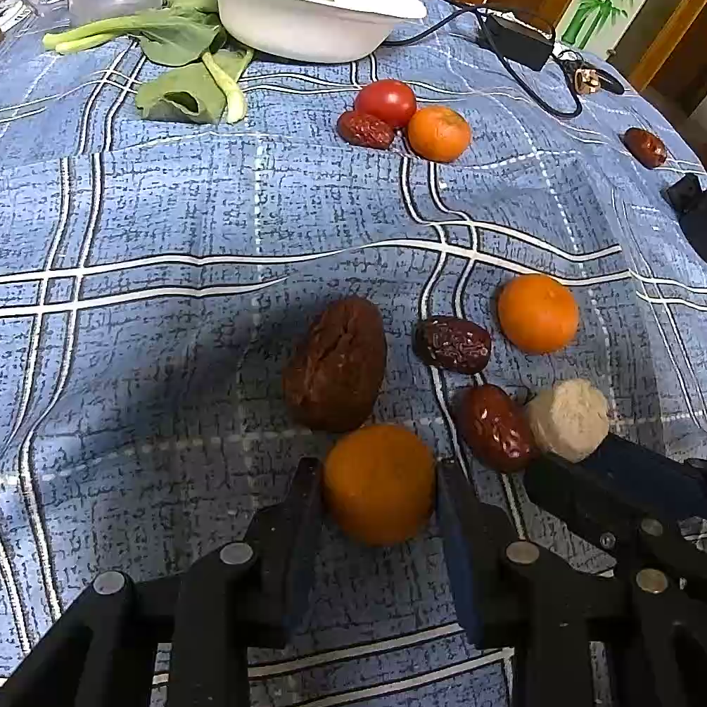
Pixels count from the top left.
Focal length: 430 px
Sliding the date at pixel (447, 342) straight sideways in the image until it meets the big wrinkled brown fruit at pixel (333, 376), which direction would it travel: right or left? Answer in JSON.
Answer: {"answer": "left"}
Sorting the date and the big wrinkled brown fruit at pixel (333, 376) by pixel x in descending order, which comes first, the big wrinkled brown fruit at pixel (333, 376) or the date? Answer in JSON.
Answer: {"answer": "the date"}
